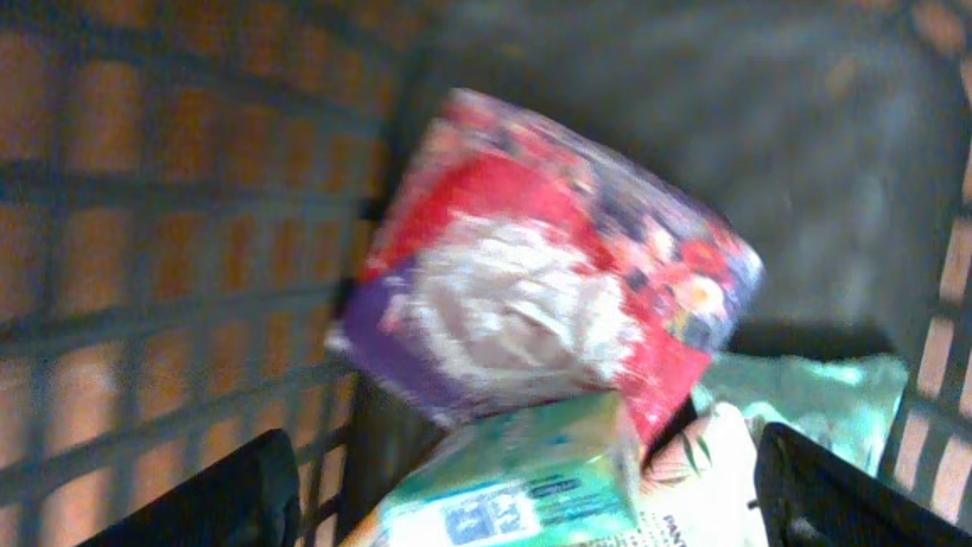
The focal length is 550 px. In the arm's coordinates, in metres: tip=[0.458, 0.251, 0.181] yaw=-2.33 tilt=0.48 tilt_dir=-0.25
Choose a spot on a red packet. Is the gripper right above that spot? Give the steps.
Red packet: pixel (545, 279)
Where the gripper would land: (594, 350)
Error right in the picture ≈ -0.017 m
Error up in the picture ≈ 0.024 m
Picture right, in the arm's axes = (cos(yaw), sin(yaw)) = (cos(-2.33), sin(-2.33)) = (-0.688, -0.725)
Picture up, in the arm's axes = (-sin(yaw), cos(yaw)) = (0.725, -0.688)
Move = error right * picture right + error up * picture up = -0.017 * (-0.688, -0.725) + 0.024 * (0.725, -0.688) = (0.029, -0.004) m
New position = tip + move = (0.458, 0.251) + (0.029, -0.004) = (0.487, 0.247) m
Length of the move = sqrt(0.029^2 + (-0.004)^2) = 0.029 m
Lined up (within 0.02 m)? 0.029 >= 0.02, so no
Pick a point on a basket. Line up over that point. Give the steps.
Basket: pixel (157, 211)
Where the gripper would land: (594, 350)
Error right in the picture ≈ -0.116 m
Error up in the picture ≈ 0.044 m
Picture right, in the arm's axes = (cos(yaw), sin(yaw)) = (cos(-2.33), sin(-2.33)) = (-0.688, -0.725)
Picture up, in the arm's axes = (-sin(yaw), cos(yaw)) = (0.725, -0.688)
Move = error right * picture right + error up * picture up = -0.116 * (-0.688, -0.725) + 0.044 * (0.725, -0.688) = (0.112, 0.054) m
New position = tip + move = (0.458, 0.251) + (0.112, 0.054) = (0.570, 0.305) m
Length of the move = sqrt(0.112^2 + 0.054^2) = 0.124 m
Lined up before the move (within 0.02 m)? 0.124 >= 0.02, so no
